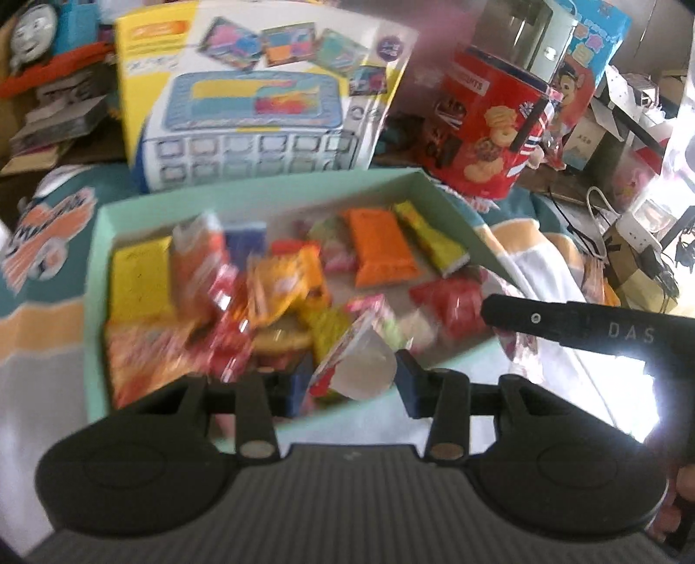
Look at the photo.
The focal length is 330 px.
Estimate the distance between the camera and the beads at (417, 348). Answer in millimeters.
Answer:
I can't tell, because I don't see any beads.
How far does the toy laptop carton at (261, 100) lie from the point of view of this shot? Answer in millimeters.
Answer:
Around 306 millimeters
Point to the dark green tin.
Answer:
I don't see a dark green tin.
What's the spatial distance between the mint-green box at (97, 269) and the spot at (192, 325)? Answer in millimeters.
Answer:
Around 112 millimeters
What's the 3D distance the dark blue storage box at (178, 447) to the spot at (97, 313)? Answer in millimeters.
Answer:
I can't answer that: there isn't a dark blue storage box in the photo.
